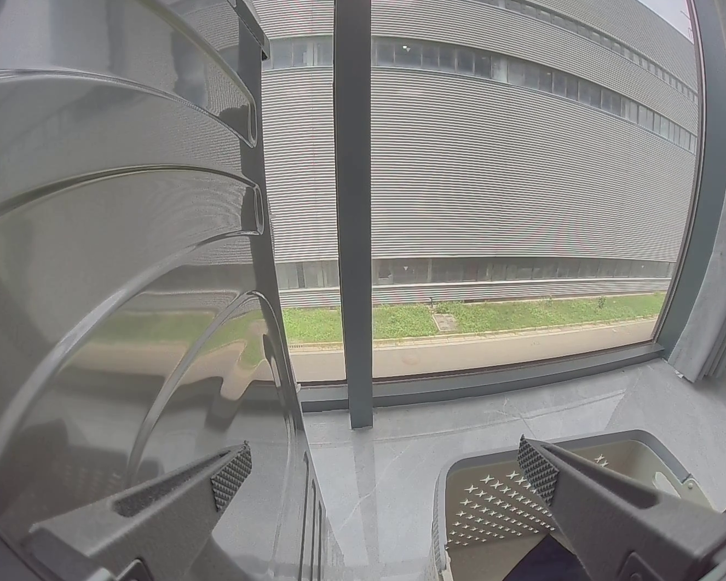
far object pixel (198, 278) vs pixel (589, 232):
pixel (589, 232)
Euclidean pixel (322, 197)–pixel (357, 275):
0.211 meters
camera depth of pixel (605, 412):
0.722 meters
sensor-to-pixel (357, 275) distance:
0.611 meters
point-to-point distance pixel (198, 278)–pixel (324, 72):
0.614 meters
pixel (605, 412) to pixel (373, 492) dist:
0.817 meters
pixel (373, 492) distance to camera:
0.589 meters
